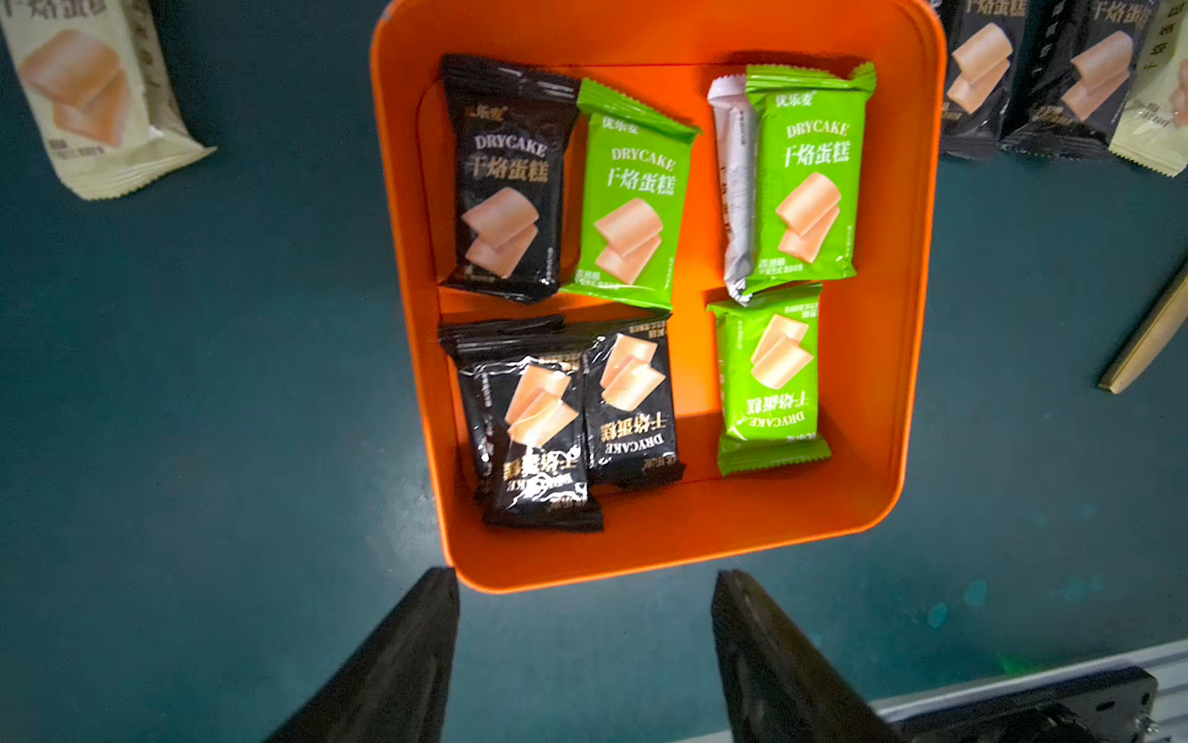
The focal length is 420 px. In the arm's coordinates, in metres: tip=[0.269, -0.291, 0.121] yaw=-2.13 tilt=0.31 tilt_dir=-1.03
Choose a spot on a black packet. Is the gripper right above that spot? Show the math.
Black packet: at (513, 106)
Where the gripper would land: (561, 456)
Offset right in the picture ≈ -0.015 m
Offset up in the picture ≈ 0.129 m
Picture right, in the arm's axes = (cos(yaw), sin(yaw)) = (cos(-2.13), sin(-2.13)) = (-0.531, -0.848)
Picture up, in the arm's axes = (-sin(yaw), cos(yaw)) = (0.848, -0.531)
Move = offset right · picture right + offset up · picture up = -0.015 · (-0.531, -0.848) + 0.129 · (0.848, -0.531) = (0.117, -0.056) m
Goal = tip + move = (0.269, -0.291) + (0.117, -0.056) = (0.386, -0.347) m
Length of the move = √(0.117² + (-0.056)²) = 0.130 m
Lined up (within 0.02 m)? 0.130 ≥ 0.02, so no
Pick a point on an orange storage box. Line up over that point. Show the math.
Orange storage box: at (658, 47)
Where the gripper would land: (561, 456)
Offset right in the picture ≈ 0.040 m
Offset up in the picture ≈ 0.148 m
Picture right, in the arm's axes = (cos(yaw), sin(yaw)) = (cos(-2.13), sin(-2.13)) = (-0.531, -0.848)
Picture up, in the arm's axes = (-sin(yaw), cos(yaw)) = (0.848, -0.531)
Move = offset right · picture right + offset up · picture up = 0.040 · (-0.531, -0.848) + 0.148 · (0.848, -0.531) = (0.104, -0.113) m
Goal = tip + move = (0.269, -0.291) + (0.104, -0.113) = (0.373, -0.404) m
Length of the move = √(0.104² + (-0.113)²) = 0.154 m
Already lined up (within 0.02 m)? 0.154 ≥ 0.02, so no
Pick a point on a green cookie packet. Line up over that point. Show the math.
Green cookie packet: at (641, 148)
Where the gripper would land: (561, 456)
Offset right in the picture ≈ 0.035 m
Offset up in the picture ≈ 0.115 m
Picture right, in the arm's axes = (cos(yaw), sin(yaw)) = (cos(-2.13), sin(-2.13)) = (-0.531, -0.848)
Picture up, in the arm's axes = (-sin(yaw), cos(yaw)) = (0.848, -0.531)
Move = offset right · picture right + offset up · picture up = 0.035 · (-0.531, -0.848) + 0.115 · (0.848, -0.531) = (0.079, -0.091) m
Goal = tip + move = (0.269, -0.291) + (0.079, -0.091) = (0.348, -0.382) m
Length of the move = √(0.079² + (-0.091)²) = 0.121 m
Already lined up (within 0.02 m)? 0.121 ≥ 0.02, so no
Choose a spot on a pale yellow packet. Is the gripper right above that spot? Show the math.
Pale yellow packet: at (113, 156)
Where the gripper would land: (561, 456)
Offset right in the picture ≈ -0.154 m
Offset up in the picture ≈ 0.108 m
Picture right, in the arm's axes = (cos(yaw), sin(yaw)) = (cos(-2.13), sin(-2.13)) = (-0.531, -0.848)
Picture up, in the arm's axes = (-sin(yaw), cos(yaw)) = (0.848, -0.531)
Move = offset right · picture right + offset up · picture up = -0.154 · (-0.531, -0.848) + 0.108 · (0.848, -0.531) = (0.173, 0.073) m
Goal = tip + move = (0.269, -0.291) + (0.173, 0.073) = (0.442, -0.218) m
Length of the move = √(0.173² + 0.073²) = 0.188 m
Lined up (within 0.02 m)? 0.188 ≥ 0.02, so no
